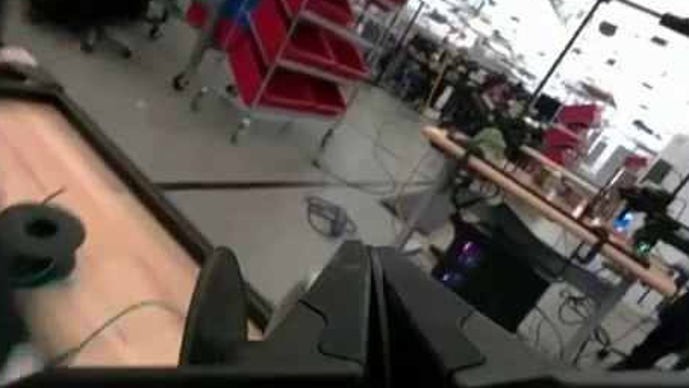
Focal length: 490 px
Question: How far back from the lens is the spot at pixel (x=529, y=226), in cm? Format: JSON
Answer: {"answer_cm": 242.0}

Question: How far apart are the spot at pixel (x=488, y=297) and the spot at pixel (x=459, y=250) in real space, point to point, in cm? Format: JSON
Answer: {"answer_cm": 26.3}

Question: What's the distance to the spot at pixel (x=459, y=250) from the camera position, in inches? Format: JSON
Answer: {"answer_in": 98.5}

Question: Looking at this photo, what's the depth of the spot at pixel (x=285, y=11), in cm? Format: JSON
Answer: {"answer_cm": 298.5}

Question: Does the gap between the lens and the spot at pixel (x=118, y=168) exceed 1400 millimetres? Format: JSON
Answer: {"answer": false}

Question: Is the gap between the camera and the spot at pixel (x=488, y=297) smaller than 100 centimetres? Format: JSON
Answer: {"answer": false}

